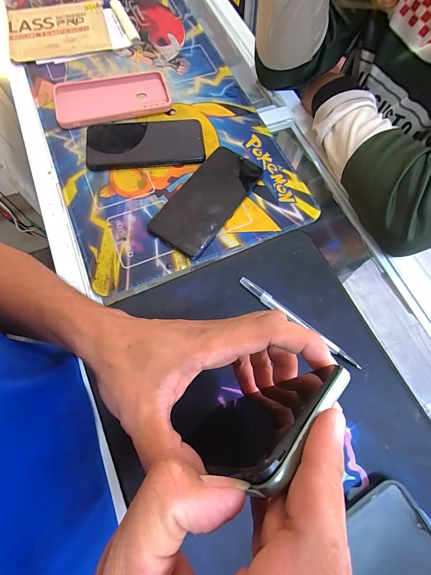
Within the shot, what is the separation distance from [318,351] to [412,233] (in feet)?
0.724

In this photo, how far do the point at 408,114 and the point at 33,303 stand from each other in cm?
48.4

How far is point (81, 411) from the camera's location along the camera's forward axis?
9.68 inches

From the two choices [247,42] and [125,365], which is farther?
[247,42]

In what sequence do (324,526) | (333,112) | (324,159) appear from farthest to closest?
(324,159)
(333,112)
(324,526)

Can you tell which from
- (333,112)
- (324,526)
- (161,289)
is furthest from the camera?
(333,112)

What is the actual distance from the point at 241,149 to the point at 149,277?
226mm

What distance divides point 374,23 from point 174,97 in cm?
28.3

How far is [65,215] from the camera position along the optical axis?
34.2cm

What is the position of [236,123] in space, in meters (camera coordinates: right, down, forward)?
(0.032, -0.243, 0.405)

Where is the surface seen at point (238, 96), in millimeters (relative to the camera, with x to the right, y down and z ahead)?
(36, -294, 421)

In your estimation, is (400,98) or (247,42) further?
(247,42)

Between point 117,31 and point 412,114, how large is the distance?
0.480m

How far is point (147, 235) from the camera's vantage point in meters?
0.334

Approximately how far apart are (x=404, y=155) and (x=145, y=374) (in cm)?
33.5

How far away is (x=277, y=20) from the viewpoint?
0.325 meters

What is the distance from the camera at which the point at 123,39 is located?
0.448 metres

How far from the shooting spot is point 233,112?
0.409 meters

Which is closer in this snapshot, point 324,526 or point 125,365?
point 324,526

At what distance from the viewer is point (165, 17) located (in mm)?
463

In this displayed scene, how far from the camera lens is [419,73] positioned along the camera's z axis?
0.327m

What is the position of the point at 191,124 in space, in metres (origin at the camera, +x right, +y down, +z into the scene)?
(-0.034, -0.231, 0.387)

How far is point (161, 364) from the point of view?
16.8 centimetres
